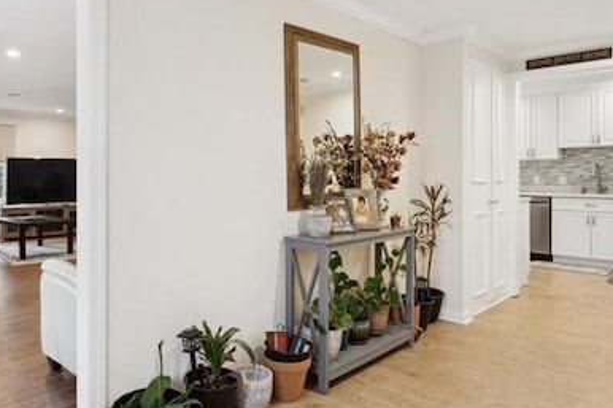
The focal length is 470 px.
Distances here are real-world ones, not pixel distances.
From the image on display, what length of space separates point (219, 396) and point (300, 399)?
0.66 meters

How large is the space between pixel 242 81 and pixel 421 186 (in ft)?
7.57

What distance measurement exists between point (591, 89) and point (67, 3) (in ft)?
21.9

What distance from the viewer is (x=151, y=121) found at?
2220 mm

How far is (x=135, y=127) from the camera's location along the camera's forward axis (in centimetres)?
215

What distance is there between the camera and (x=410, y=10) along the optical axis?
377 centimetres

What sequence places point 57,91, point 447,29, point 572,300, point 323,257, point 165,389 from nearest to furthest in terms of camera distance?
point 165,389, point 323,257, point 447,29, point 572,300, point 57,91

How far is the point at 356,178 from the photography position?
3678mm

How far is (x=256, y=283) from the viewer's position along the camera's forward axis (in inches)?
112

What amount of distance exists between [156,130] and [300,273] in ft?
4.56

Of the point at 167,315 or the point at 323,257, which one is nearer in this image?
the point at 167,315

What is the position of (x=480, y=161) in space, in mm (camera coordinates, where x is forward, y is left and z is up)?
(4562, -1540, 396)

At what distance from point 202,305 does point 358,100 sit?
2.01 m

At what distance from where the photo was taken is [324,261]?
9.25ft

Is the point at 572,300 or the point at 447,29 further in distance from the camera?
the point at 572,300

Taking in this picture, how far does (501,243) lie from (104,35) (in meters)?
4.29

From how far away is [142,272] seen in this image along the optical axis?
220 centimetres

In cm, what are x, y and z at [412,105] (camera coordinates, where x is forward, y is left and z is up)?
(437, -91, 88)

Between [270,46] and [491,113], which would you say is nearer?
[270,46]

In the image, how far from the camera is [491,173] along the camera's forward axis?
4.76 meters

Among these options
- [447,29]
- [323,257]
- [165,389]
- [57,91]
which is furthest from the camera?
[57,91]

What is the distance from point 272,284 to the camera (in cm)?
295

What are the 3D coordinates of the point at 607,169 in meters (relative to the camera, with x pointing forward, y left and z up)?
(7.27, -4.11, 0.50)
